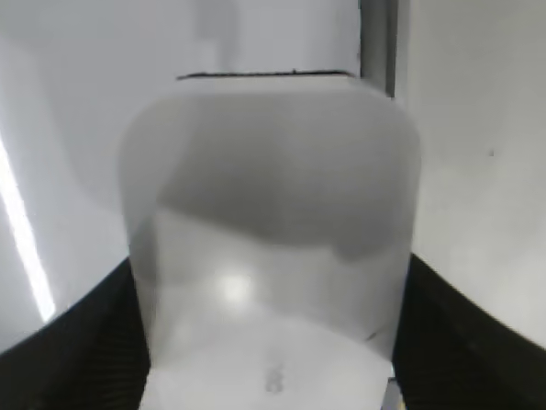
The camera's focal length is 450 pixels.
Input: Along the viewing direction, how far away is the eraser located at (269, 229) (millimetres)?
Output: From the viewpoint of this photo, the eraser located at (269, 229) is 100 mm away.
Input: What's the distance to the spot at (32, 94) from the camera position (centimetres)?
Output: The distance from the camera to the spot at (32, 94) is 17.8 cm.
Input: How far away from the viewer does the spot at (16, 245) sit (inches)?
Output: From where the picture was taken, the spot at (16, 245) is about 8.4 in away.
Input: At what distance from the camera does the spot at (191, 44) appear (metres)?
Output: Seen from the camera, the spot at (191, 44) lies at a depth of 0.168 m.
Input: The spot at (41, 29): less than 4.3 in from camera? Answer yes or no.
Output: No
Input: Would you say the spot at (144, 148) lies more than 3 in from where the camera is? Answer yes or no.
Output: Yes
